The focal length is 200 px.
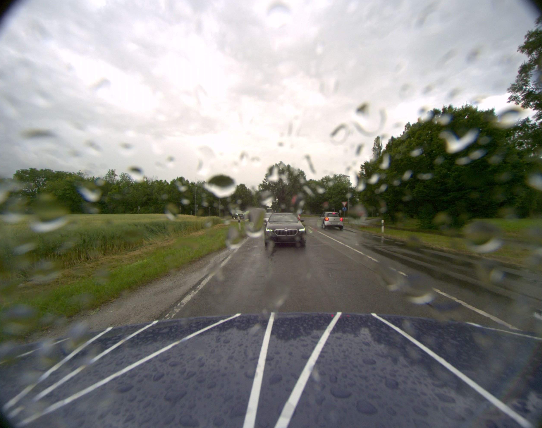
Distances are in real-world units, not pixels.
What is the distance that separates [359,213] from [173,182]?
61.3m

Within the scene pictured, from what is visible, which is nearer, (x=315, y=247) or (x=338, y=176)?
(x=315, y=247)

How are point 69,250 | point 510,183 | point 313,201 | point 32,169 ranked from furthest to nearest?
point 32,169 → point 313,201 → point 510,183 → point 69,250

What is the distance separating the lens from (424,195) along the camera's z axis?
15.5m

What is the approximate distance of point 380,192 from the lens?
68.4 ft

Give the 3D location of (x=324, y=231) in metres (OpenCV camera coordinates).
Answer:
(4.37, 1.41, 15.83)

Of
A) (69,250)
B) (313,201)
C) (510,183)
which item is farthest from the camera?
(313,201)

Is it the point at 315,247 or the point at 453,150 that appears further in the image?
the point at 453,150

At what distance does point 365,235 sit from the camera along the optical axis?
13.7 metres

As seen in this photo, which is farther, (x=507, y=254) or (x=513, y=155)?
(x=513, y=155)

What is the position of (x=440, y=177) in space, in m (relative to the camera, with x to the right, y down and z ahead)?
(12.44, -2.64, 14.13)

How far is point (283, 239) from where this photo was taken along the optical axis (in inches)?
334

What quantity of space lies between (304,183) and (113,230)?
38.6 metres

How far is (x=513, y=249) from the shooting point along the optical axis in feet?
27.6

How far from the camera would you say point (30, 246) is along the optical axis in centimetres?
557

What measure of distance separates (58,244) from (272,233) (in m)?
7.12

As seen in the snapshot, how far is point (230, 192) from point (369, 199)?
4626 centimetres

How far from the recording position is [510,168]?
12.5 metres

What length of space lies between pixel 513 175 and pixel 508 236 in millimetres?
4002

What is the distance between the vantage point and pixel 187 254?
724 centimetres

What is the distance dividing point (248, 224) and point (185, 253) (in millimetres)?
12705

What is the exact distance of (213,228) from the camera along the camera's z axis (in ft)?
59.5

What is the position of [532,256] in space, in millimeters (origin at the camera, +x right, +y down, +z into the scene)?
(9619, 1564, 7060)
